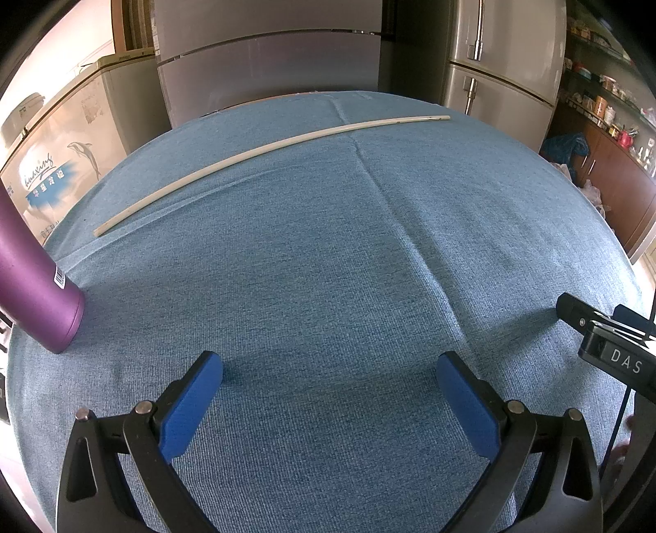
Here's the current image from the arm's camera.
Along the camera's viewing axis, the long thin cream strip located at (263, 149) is 237 millimeters out.
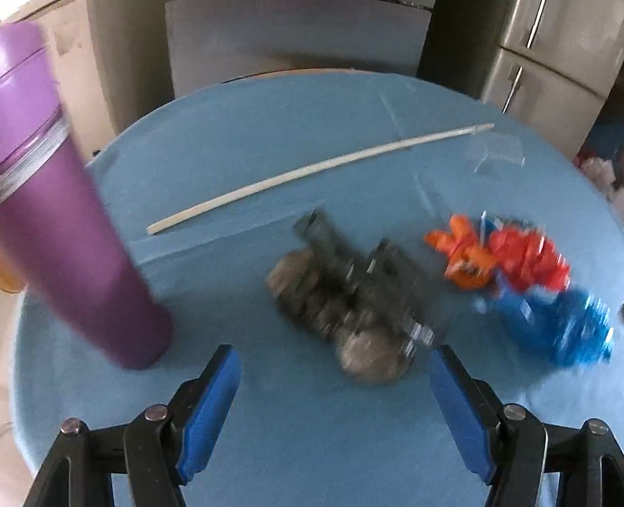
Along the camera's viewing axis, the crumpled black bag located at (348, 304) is 194 millimeters out.
